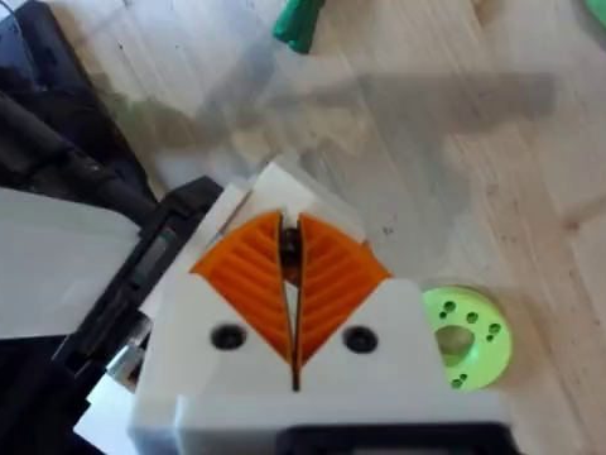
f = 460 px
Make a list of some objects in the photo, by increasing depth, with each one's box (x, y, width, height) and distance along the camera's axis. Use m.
- green plastic object: [273, 0, 53, 54], 0.332 m
- lime green plastic disc: [423, 287, 90, 104], 0.368 m

